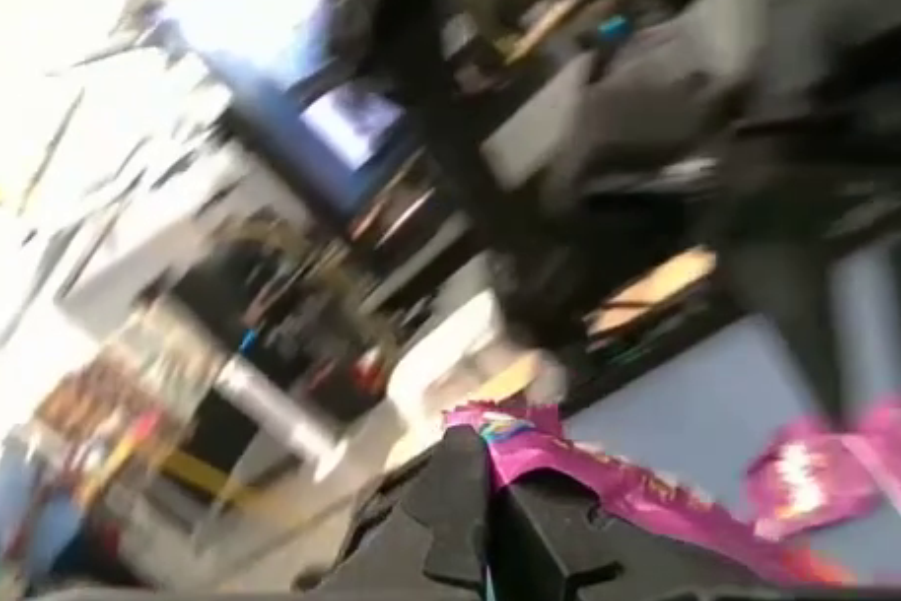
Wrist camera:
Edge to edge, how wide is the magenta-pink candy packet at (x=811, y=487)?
Probably around 68 mm.
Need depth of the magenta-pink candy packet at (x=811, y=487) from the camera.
I'd estimate 368 mm.
